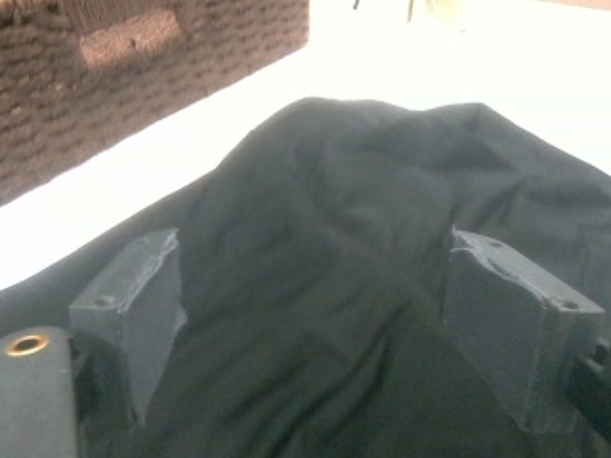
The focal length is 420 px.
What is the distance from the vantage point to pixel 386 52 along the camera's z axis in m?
0.38

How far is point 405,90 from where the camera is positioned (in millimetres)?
333

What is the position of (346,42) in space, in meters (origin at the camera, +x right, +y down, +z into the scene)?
(0.040, -0.186, 0.418)

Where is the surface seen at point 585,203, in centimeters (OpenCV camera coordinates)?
(14.2, -1.3, 22.2)

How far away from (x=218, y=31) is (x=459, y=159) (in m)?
0.24

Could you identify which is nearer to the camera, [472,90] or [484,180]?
[484,180]

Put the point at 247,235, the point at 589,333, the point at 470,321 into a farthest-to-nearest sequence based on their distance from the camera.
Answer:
the point at 247,235 > the point at 470,321 > the point at 589,333

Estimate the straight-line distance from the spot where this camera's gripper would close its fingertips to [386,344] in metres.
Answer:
0.10

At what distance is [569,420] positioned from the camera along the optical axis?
0.08 m

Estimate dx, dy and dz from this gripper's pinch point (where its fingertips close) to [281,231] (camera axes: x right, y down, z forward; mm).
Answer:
(-16, -5, 154)

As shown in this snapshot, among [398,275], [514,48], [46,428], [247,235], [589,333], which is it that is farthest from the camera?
[514,48]

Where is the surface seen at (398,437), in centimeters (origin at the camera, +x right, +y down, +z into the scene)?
(3.7, 8.5, 17.1)

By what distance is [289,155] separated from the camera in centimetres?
31.7

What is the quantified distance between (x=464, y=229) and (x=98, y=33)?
0.29m

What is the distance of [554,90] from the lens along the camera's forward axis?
0.29 meters

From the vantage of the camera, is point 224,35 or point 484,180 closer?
point 484,180

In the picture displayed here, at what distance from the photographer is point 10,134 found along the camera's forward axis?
281 millimetres

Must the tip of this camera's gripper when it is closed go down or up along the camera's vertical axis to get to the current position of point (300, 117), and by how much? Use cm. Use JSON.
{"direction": "up", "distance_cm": 10.0}

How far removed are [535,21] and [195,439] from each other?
0.41 m

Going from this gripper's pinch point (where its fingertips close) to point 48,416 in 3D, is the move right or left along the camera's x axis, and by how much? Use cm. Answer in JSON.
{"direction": "left", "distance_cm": 3.2}

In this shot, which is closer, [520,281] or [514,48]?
[520,281]

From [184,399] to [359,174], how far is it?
0.574 ft

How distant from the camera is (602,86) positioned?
0.29 metres

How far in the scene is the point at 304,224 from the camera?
26.6 cm

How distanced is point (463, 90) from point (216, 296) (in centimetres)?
23.1

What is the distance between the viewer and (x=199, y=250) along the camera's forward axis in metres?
0.27

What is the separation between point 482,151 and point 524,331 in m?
0.21
